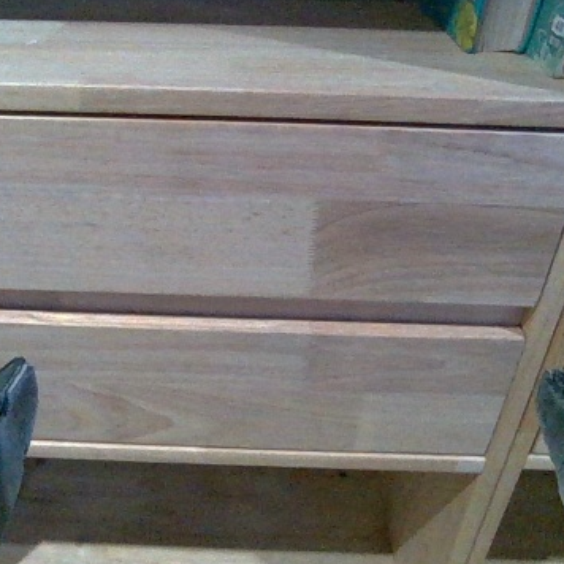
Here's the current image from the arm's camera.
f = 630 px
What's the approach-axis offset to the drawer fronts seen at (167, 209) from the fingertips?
I'd say 0.302 metres.
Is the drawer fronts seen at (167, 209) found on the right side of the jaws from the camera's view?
No
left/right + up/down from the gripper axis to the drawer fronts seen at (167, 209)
You'd move 0.050 metres to the left and 0.115 metres down.
